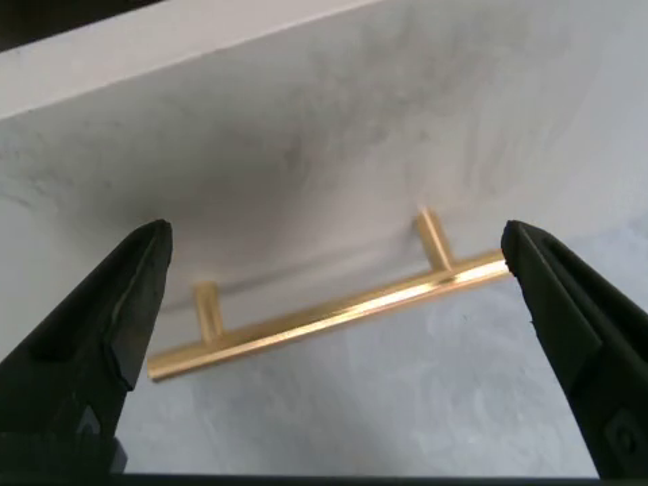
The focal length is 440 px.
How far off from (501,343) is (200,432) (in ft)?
1.365

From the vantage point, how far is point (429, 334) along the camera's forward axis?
0.597 metres

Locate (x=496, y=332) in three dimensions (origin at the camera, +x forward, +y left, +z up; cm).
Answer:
(58.1, -22.3, -11.6)

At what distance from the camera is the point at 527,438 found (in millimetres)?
550

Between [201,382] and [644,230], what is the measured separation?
650mm

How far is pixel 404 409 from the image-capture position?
0.569 metres

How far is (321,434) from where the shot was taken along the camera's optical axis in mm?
575

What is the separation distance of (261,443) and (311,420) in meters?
0.074

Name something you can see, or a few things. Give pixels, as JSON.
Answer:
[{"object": "handle", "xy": [330, 317]}]

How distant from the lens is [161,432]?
0.613m

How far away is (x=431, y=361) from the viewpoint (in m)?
0.581

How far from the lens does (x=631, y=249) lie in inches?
23.95

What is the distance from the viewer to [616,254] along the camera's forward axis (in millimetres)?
607

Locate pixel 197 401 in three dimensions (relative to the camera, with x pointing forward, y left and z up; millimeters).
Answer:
(615, 178, -223)

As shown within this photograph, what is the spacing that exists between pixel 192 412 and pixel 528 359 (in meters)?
0.454
